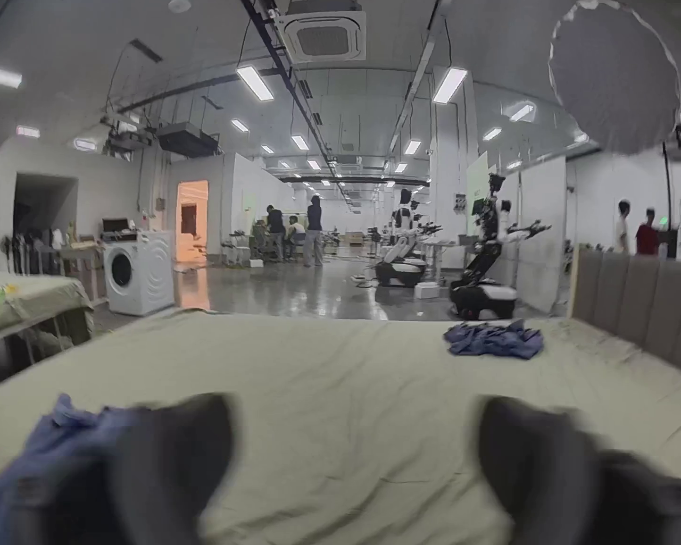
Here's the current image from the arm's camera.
Please report the distance between the lens and the spot at pixel (379, 346).
Answer: About 0.80 metres.
Say the depth of the spot at pixel (434, 304).
Answer: Estimated at 3.16 metres.
Say which is nearer to the lens: the spot at pixel (522, 209) or the spot at pixel (211, 103).
Answer: It's the spot at pixel (522, 209).
Tell me which of the spot at pixel (553, 264) and the spot at pixel (267, 287) sits nearer to the lens.
Answer: The closer one is the spot at pixel (553, 264).
what is distance of the spot at pixel (312, 481) to the camera
Answer: That's 0.29 metres.
How far would I have to move to get from the spot at pixel (312, 481) to the spot at pixel (434, 304) in a straight line?
Answer: Looks like 3.11 metres.
Find the real distance, not the image one, between the spot at pixel (267, 287) and the spot at pixel (211, 103).
Answer: The distance is about 5.70 metres.
